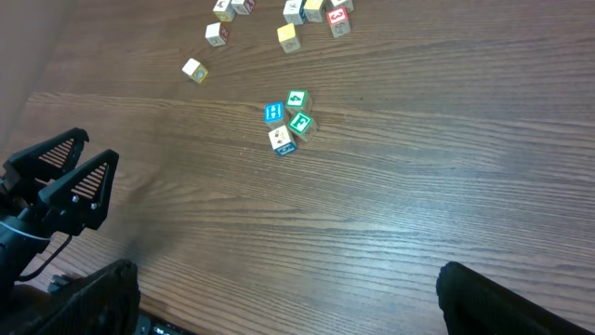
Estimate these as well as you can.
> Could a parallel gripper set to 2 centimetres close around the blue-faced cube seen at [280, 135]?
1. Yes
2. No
2.
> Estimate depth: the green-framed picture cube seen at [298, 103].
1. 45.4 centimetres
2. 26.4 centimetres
1.
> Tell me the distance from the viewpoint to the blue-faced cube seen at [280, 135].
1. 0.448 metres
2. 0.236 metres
1.
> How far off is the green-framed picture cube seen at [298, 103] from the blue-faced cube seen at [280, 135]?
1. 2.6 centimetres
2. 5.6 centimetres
2.
